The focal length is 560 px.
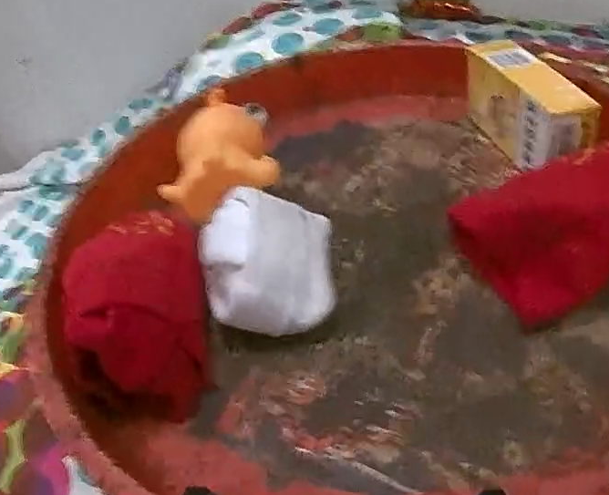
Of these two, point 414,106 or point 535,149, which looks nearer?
point 535,149

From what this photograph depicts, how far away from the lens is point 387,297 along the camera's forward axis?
0.776 feet

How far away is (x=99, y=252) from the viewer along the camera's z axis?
21.8 centimetres

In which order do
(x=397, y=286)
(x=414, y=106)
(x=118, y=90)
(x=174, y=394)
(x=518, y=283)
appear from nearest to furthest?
(x=174, y=394) < (x=518, y=283) < (x=397, y=286) < (x=414, y=106) < (x=118, y=90)

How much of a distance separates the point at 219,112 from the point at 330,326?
0.415 feet

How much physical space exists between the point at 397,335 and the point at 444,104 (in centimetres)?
19.1

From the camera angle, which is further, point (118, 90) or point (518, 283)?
point (118, 90)

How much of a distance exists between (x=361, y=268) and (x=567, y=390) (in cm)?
10.5

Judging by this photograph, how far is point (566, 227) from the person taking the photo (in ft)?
0.658

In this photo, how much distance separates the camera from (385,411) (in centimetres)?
19.5

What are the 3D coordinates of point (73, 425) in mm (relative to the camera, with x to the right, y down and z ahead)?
(-77, 56, 167)

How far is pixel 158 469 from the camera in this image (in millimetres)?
190

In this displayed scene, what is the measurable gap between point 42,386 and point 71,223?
0.102 m

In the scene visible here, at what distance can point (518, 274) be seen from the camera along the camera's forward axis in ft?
0.717

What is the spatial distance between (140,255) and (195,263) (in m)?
0.029

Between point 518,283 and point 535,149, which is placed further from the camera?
point 535,149

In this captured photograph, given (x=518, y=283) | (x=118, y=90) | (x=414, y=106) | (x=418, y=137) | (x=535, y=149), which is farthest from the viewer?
(x=118, y=90)

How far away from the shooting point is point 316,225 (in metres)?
0.231

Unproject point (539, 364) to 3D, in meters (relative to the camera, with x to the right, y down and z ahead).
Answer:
(0.091, 0.043, 0.199)

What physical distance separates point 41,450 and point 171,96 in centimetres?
35.6

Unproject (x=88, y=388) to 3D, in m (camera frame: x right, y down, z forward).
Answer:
(-0.080, 0.049, 0.190)

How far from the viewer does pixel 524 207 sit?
0.211m

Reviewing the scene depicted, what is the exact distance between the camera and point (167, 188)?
259 millimetres
